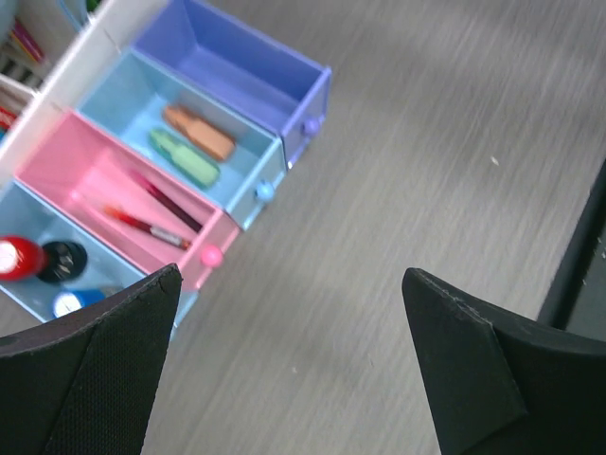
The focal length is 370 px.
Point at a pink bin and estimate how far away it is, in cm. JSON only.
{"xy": [79, 168], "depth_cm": 35.8}
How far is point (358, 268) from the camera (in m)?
0.35
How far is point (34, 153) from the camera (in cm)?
30.7
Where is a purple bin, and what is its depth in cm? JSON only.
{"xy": [240, 66], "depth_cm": 39.3}
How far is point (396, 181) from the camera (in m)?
0.37
